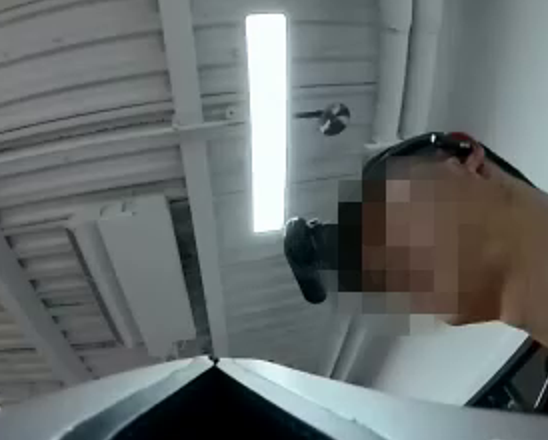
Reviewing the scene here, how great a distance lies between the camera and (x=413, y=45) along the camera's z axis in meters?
1.593

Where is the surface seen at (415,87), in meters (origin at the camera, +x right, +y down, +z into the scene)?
(0.866, -0.782, 1.706)

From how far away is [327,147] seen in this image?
2.329 m

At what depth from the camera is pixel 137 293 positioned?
7.041 feet

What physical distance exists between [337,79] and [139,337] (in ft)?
8.889

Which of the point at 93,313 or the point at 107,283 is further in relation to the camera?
the point at 93,313

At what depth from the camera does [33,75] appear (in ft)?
4.563

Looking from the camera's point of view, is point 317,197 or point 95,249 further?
point 317,197

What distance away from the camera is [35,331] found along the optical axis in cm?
204.2

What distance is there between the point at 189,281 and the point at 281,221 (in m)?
1.267

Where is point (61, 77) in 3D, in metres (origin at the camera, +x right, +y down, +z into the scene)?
(-1.288, -0.912, 1.466)

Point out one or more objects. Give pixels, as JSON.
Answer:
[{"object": "ceiling", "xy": [197, 249]}]

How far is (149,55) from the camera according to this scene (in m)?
1.599

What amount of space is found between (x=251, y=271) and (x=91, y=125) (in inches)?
73.47

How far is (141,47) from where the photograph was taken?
1.559m

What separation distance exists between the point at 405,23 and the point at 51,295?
3.394 m

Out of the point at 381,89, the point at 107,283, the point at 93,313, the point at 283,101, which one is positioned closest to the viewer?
the point at 283,101

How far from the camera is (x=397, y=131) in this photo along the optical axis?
184.2cm
